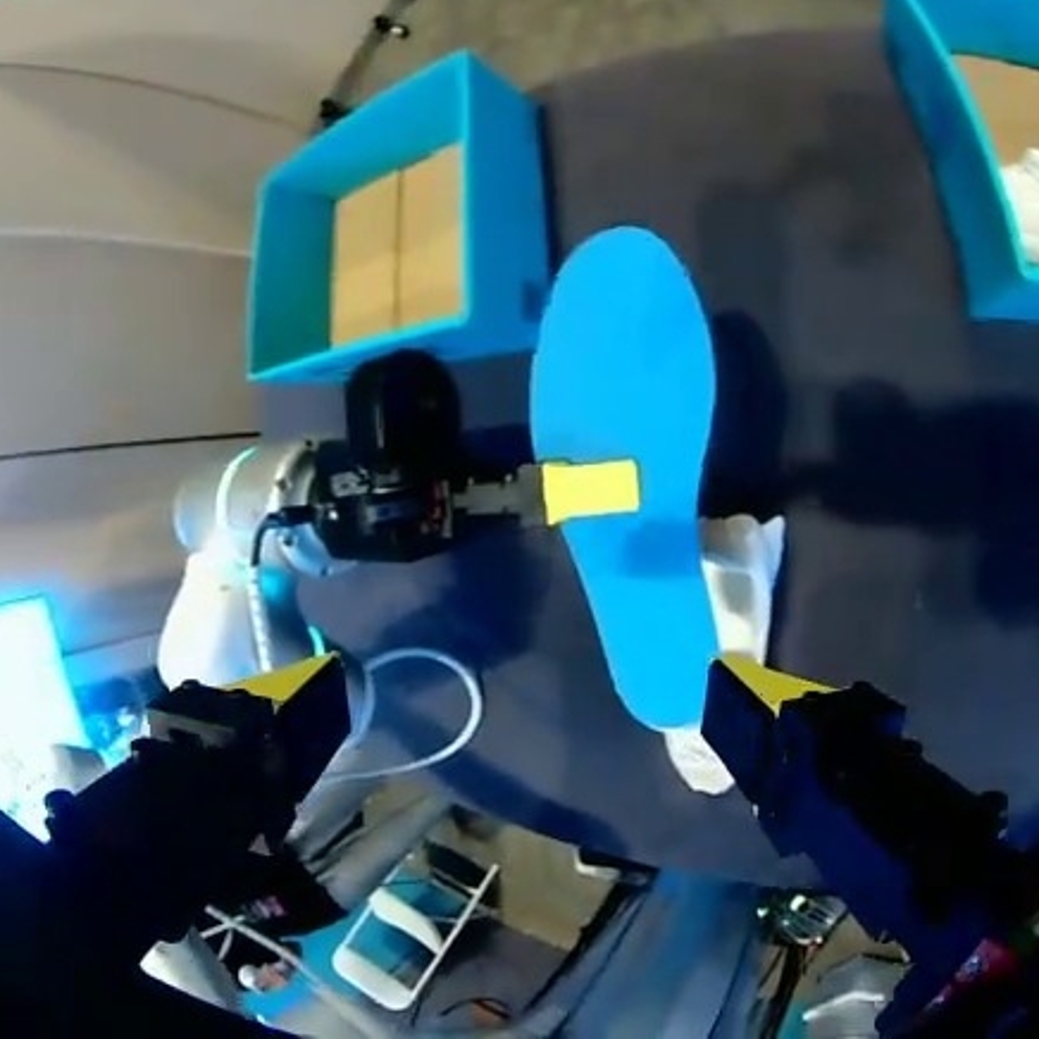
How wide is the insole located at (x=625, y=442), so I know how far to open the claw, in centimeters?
6.8 cm.
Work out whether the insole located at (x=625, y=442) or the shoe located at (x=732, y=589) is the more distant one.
The shoe.
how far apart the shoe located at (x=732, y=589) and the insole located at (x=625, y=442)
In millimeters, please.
212 mm.
